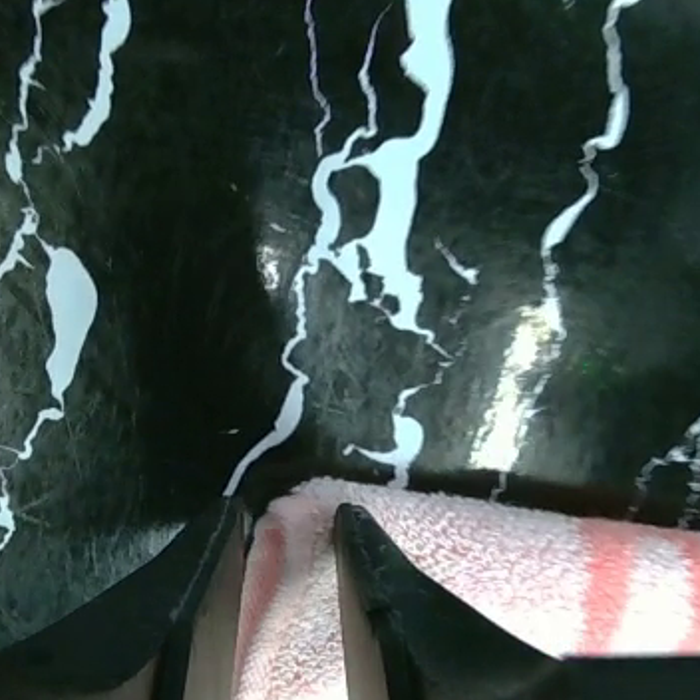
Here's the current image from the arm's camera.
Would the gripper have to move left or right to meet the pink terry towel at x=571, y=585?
Right, that's it.
